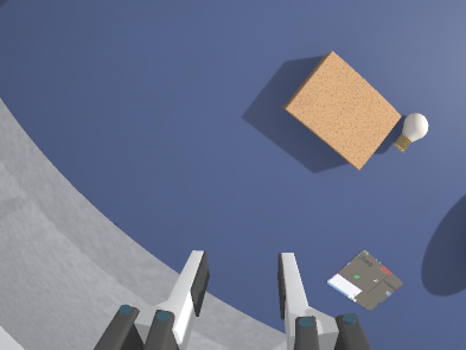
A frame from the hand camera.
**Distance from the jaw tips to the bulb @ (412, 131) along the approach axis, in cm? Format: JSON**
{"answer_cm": 9}

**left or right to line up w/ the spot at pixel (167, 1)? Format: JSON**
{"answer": "left"}

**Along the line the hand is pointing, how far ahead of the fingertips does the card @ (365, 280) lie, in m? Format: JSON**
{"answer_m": 0.10}

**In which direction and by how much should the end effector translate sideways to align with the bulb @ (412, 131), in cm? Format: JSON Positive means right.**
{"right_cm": 13}

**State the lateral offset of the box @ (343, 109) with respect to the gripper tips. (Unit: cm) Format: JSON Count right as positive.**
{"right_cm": 7}

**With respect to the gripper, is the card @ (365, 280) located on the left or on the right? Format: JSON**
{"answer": "right"}

